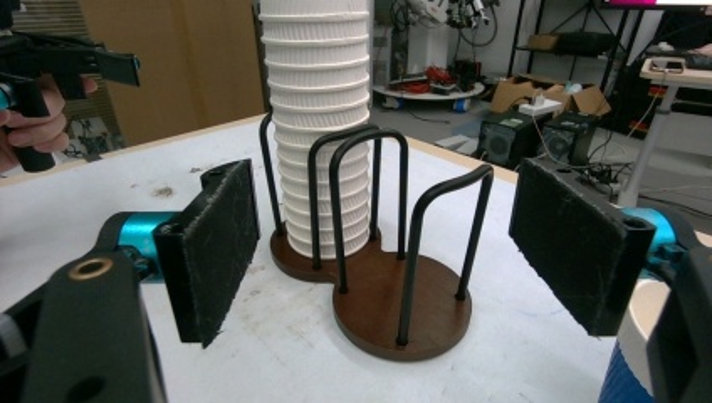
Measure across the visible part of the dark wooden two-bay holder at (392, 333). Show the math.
Real size ≈ 14.8 cm
Edge pixels: (347, 337), (380, 129)
Size in pixels = √((380 - 347)² + (337 - 129)²) = 211 px
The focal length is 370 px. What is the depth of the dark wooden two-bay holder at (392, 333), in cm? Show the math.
Distance from the camera = focal length · real size / size in pixels = 370 · 14.8 / 211 = 26.0 cm
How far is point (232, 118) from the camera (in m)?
2.00
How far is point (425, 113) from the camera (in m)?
2.90
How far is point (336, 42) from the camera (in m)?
0.24
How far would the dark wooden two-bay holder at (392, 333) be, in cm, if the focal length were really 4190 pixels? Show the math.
Distance from the camera = focal length · real size / size in pixels = 4190 · 14.8 / 211 = 293.9 cm
